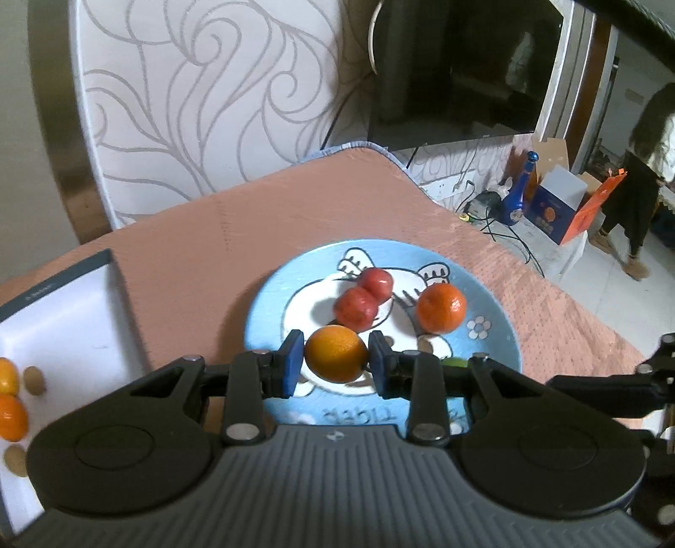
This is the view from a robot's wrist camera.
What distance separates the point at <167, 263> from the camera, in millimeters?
Roughly 286 millimeters.

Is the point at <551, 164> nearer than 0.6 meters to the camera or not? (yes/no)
No.

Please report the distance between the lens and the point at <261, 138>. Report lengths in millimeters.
Roughly 496 millimeters.

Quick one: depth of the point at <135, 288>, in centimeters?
Roughly 25.7 centimeters.

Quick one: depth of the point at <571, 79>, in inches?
Roughly 41.7 inches.

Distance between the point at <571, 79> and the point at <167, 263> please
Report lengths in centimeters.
Roughly 182.3 centimeters.

